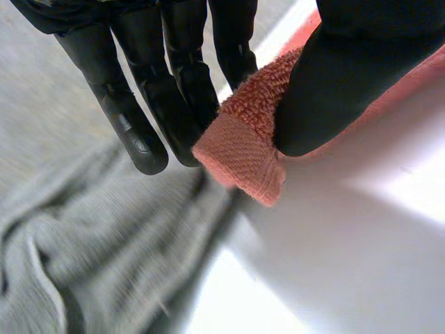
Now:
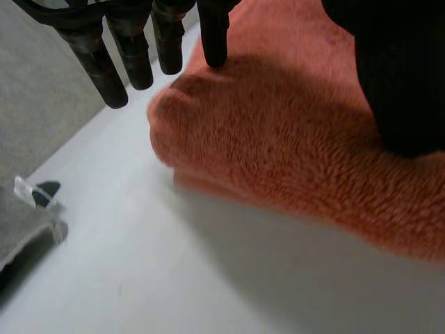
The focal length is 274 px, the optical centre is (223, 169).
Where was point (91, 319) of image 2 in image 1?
[358, 210]
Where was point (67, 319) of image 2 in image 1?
[323, 217]
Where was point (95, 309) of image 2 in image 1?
[359, 203]
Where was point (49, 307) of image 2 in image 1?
[289, 214]
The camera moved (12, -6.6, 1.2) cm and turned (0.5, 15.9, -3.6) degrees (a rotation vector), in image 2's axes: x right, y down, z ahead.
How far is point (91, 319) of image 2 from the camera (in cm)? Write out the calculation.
Match in image 1: (358, 210)
Lens distortion: small
Corrected for the turn = (358, 210) rotated by (-0.5, -15.9, 3.6) degrees = (271, 214)
Disparity in x = 271 − 91 = 180 px
Pixels from centre = 271 − 223 = 48 px
Depth = (focal length × move right − pixels from centre × move ahead) / disparity = (274 × 12 − 48 × 1.2) / 180 = (3288 − 57.6) / 180 = 3230.4 / 180 = 17.9 cm
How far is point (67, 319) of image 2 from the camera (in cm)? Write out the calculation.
Match in image 1: (323, 217)
Lens distortion: small
Corrected for the turn = (323, 217) rotated by (-0.5, -15.9, 3.6) degrees = (240, 220)
Disparity in x = 240 − 67 = 173 px
Pixels from centre = 240 − 223 = 17 px
Depth = (focal length × move right − pixels from centre × move ahead) / disparity = (274 × 12 − 17 × 1.2) / 173 = (3288 − 20.4) / 173 = 3267.6 / 173 = 18.9 cm
